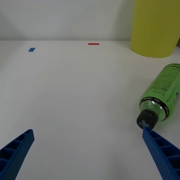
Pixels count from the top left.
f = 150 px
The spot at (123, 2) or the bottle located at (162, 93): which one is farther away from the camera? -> The spot at (123, 2).
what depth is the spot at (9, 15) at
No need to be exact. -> Approximately 60 cm.
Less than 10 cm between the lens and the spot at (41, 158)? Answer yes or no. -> No.
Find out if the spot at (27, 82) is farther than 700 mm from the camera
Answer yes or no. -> No.
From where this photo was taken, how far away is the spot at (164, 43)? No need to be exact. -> Approximately 49 cm.
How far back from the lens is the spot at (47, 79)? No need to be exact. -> Approximately 41 cm.
